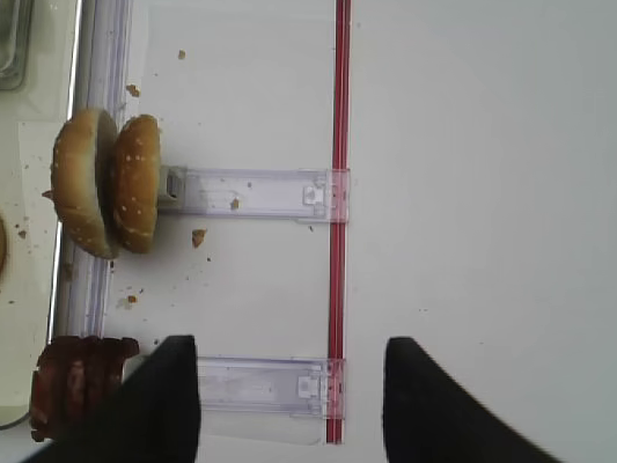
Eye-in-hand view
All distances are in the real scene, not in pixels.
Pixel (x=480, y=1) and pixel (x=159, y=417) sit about 41.3 cm from each other.
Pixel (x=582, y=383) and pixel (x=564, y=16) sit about 26.0 cm from each other.
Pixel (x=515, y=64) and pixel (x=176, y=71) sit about 24.6 cm from each other.
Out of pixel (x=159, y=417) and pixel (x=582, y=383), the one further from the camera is pixel (x=582, y=383).
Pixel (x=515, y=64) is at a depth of 41.5 cm.
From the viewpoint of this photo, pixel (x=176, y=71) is 41.1 cm away.
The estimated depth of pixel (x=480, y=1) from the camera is 42.1 cm.
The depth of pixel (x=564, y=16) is 42.0 cm.
